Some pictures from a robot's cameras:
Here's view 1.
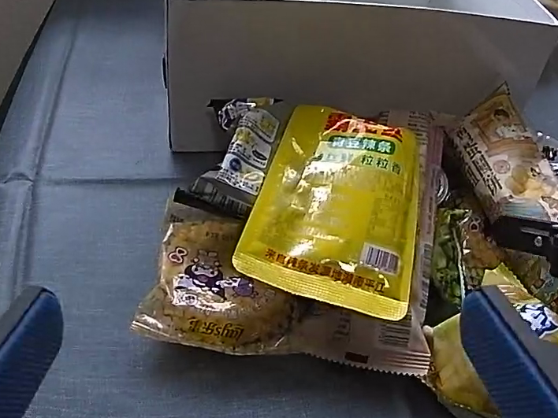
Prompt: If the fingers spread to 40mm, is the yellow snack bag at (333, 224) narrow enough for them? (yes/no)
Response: no

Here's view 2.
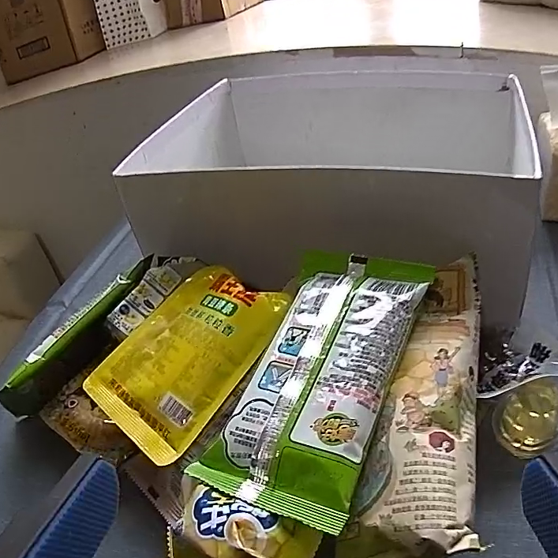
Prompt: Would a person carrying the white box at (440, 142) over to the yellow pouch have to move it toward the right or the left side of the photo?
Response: left

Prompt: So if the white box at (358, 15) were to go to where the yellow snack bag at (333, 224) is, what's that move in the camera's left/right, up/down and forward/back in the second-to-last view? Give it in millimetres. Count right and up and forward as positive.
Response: (-23, -120, -42)

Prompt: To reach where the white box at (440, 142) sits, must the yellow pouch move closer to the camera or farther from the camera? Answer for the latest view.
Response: farther

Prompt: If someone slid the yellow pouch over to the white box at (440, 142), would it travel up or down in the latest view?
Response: up

